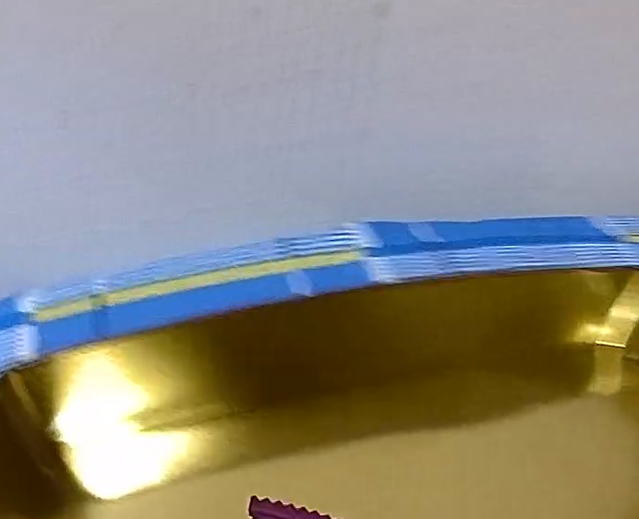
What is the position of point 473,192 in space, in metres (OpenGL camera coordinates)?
(0.101, 0.048, -0.372)

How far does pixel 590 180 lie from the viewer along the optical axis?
0.393m

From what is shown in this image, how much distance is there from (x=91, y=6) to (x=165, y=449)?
7.91 inches

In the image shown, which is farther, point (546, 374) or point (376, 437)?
point (546, 374)

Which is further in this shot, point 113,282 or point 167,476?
point 113,282

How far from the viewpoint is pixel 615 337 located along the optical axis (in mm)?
248

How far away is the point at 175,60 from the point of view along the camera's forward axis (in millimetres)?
263

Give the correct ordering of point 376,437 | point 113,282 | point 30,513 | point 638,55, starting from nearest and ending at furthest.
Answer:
point 30,513 → point 376,437 → point 113,282 → point 638,55

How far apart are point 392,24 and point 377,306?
16.6 centimetres

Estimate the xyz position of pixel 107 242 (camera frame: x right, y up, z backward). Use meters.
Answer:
(-0.119, 0.015, -0.309)

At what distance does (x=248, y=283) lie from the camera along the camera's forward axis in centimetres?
27.1

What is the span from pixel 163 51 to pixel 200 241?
11.8cm

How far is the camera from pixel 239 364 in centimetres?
20.2

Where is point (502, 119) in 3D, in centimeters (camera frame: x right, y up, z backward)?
(11.1, 9.4, -34.1)

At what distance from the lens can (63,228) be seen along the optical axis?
0.293 m

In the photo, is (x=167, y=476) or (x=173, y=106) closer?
(x=167, y=476)

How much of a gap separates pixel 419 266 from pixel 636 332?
114 millimetres

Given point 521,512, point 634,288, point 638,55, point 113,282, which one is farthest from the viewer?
point 638,55

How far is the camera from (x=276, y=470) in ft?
0.644

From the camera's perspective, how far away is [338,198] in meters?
0.345

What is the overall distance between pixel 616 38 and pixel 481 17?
0.103m

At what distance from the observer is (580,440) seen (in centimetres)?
21.2

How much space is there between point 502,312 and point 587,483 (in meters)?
0.079
